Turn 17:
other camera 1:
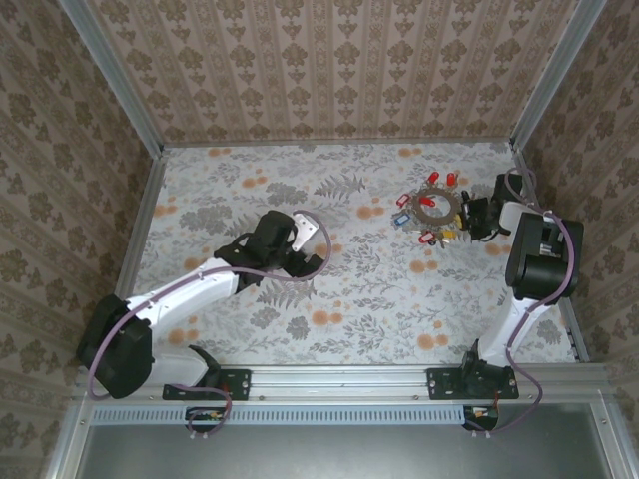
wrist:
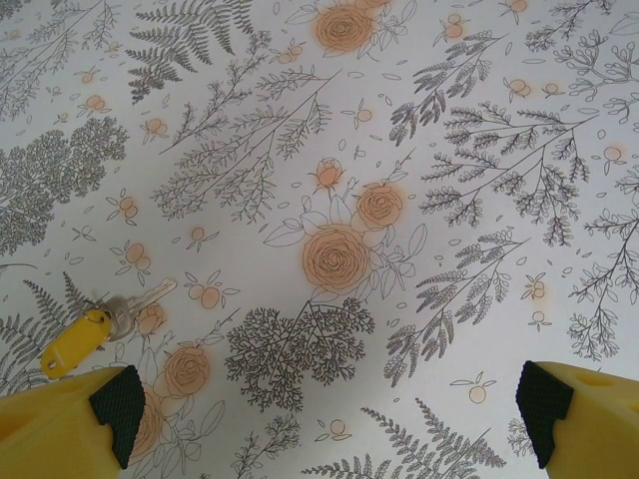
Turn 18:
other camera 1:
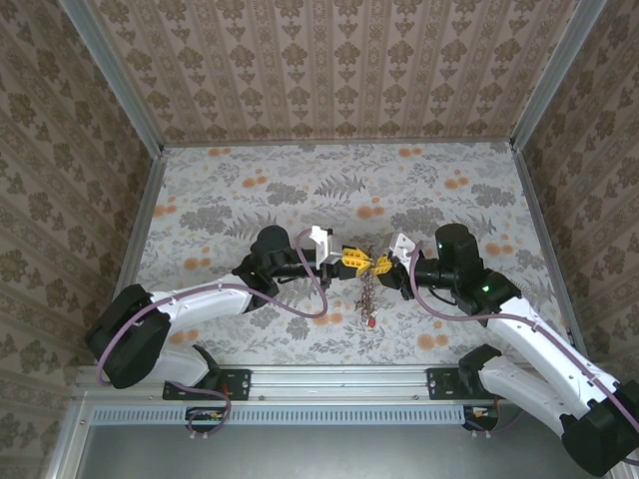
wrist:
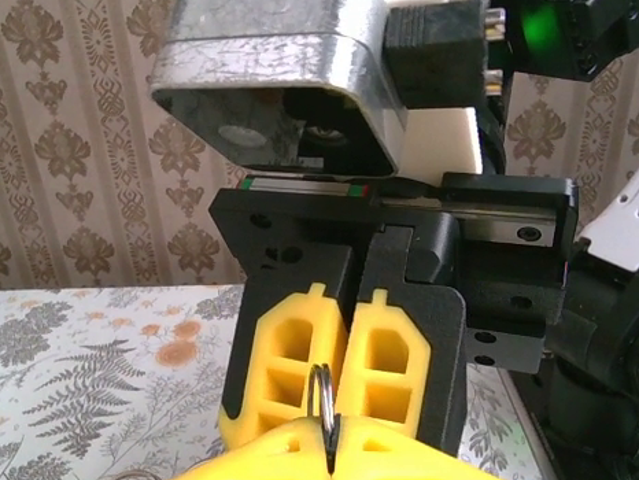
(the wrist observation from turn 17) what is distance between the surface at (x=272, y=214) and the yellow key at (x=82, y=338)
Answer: 13.5 cm
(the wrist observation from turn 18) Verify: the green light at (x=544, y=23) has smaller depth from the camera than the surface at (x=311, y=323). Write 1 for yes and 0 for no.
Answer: 0
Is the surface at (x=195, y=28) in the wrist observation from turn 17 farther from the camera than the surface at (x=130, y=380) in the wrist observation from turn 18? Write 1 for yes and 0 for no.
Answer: 0
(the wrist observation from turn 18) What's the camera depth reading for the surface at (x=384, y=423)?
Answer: 11.9 cm
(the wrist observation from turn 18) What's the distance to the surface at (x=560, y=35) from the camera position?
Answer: 19.4 cm
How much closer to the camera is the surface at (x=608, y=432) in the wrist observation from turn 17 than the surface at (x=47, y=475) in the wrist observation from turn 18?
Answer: 33.2 cm
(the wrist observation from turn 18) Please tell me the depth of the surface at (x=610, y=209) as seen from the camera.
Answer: 34.6 cm
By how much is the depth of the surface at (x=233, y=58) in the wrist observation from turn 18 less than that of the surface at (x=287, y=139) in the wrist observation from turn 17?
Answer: 16.7 cm
